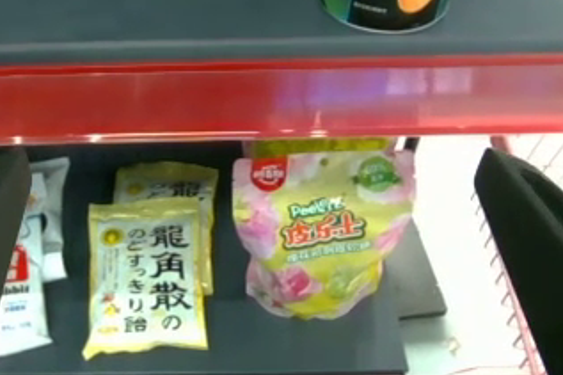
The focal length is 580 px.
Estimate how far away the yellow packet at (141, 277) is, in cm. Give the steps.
Physical size ≈ 18.7 cm
Edge pixels: (137, 203), (145, 348)
Size in pixels = √((145 − 137)² + (348 − 203)²) = 145 px
Depth = focal length × physical size / size in pixels = 580 × 18.7 / 145 = 74.8 cm
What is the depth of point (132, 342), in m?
0.669
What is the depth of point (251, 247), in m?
0.624
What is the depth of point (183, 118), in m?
0.303
